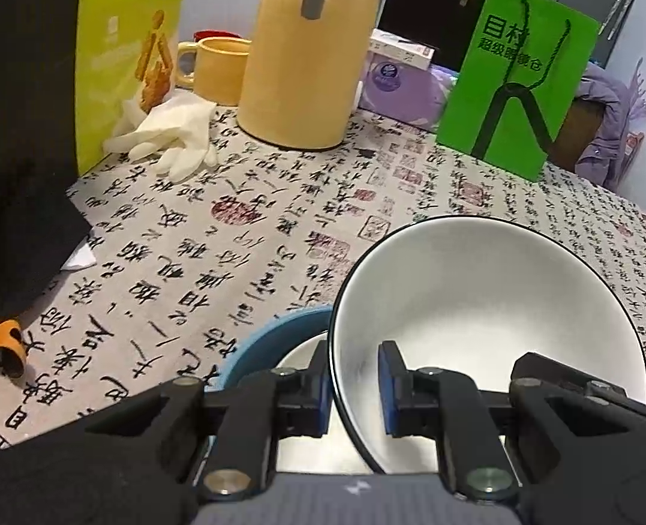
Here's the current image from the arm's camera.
From where the picture was taken, pixel 89,368 is about 24.9cm away.
In this image, the depth of pixel 566,166 is roughly 120.9cm.
Pixel 33,429 sits 20.5cm from the camera.
The distance of pixel 33,429 from pixel 262,171 is about 34.4cm.
The distance separating pixel 543,330 and pixel 89,368 is roughly 25.3cm.
Pixel 271,39 lies at a distance from pixel 566,166 of about 110.0cm.
Of pixel 543,330 and pixel 271,39, the one nearer the lens is pixel 543,330.
The camera sees pixel 634,5 at a depth of 213.7cm.
